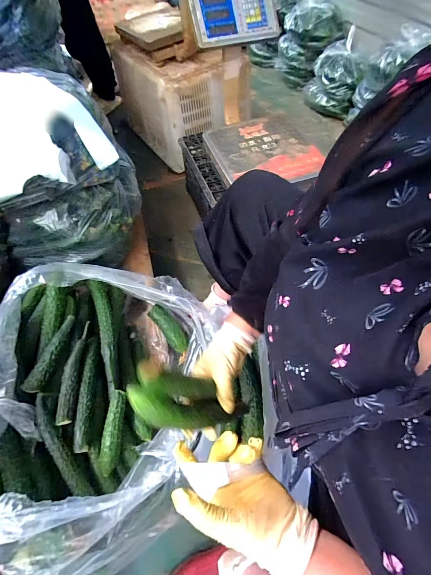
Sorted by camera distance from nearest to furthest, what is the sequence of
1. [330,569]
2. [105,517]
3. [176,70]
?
[330,569], [105,517], [176,70]

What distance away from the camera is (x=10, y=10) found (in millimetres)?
654

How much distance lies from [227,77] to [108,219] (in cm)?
64.1

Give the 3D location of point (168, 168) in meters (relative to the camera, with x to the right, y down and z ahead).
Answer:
(-0.238, -0.605, 1.345)

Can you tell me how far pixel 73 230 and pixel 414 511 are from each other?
2.406 ft

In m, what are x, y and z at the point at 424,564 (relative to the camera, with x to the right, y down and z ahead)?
(0.113, 0.148, 0.170)

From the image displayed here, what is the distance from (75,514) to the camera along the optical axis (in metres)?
0.422

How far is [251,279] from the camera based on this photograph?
17.92 inches

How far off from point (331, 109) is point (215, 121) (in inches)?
28.44

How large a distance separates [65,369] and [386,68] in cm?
152.3

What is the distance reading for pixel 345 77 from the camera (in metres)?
1.335

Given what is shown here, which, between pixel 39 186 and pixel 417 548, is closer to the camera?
pixel 417 548

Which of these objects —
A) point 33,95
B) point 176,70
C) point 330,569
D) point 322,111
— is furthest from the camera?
point 322,111

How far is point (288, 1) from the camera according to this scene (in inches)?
63.97

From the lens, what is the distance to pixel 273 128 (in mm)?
872

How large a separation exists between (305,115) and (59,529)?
5.927 ft

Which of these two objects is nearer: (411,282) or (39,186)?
(411,282)

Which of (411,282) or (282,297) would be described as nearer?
(411,282)

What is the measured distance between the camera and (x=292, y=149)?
81.6 centimetres

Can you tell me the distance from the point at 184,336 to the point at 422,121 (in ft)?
2.060

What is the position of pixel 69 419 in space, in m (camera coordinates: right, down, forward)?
(-0.260, 0.230, 0.525)

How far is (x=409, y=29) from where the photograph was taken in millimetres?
1064

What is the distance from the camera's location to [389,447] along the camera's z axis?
0.645 ft
